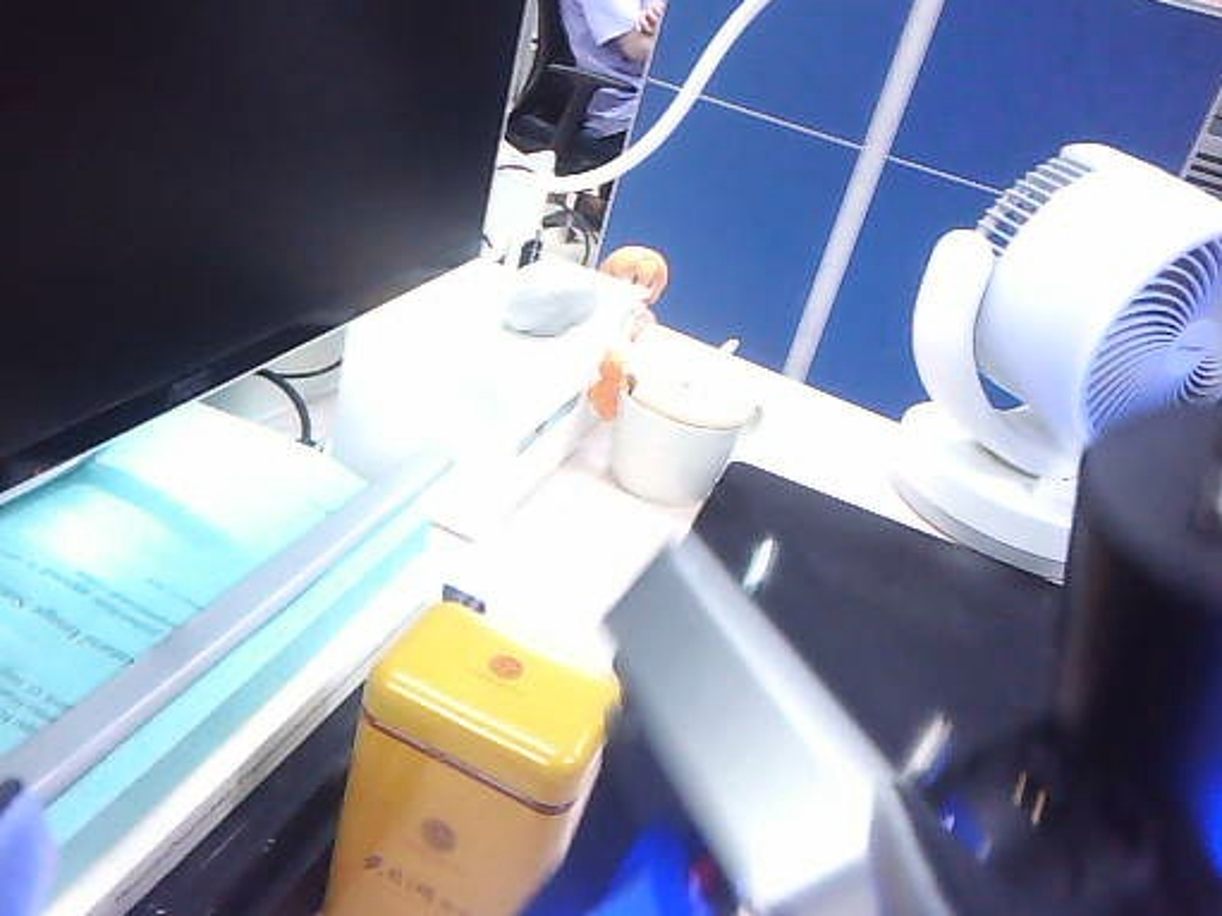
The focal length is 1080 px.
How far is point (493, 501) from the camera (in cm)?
69.6
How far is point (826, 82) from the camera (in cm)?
255.6
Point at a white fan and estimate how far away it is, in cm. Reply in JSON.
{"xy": [1113, 295], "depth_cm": 73.3}
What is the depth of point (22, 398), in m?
0.344
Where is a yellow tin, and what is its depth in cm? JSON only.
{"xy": [479, 737], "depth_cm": 37.2}
